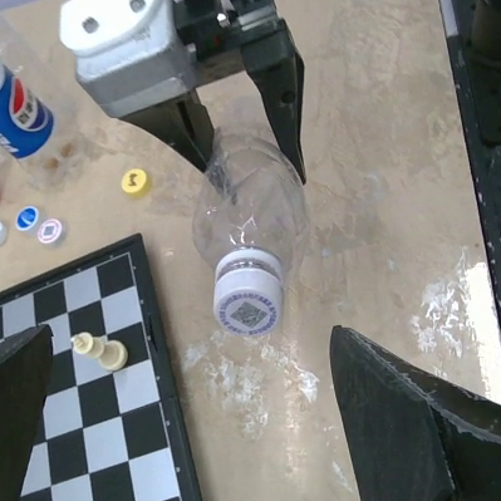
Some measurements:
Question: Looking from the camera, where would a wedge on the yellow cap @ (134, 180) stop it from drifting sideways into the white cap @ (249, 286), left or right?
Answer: right

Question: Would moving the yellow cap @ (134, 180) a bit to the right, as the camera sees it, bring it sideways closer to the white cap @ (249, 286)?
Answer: yes

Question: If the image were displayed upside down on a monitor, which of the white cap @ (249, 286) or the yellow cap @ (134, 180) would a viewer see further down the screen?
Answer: the yellow cap

